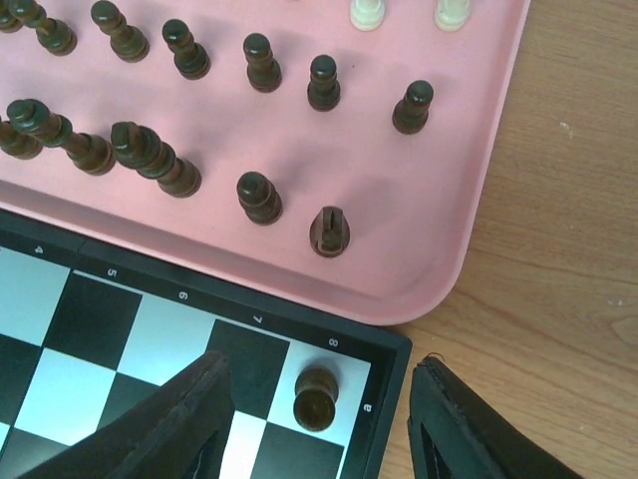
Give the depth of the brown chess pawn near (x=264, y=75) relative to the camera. 172 millimetres
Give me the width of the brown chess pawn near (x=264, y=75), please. 12 millimetres
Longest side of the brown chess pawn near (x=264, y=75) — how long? 26 millimetres
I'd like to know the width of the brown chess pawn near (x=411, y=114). 13 millimetres
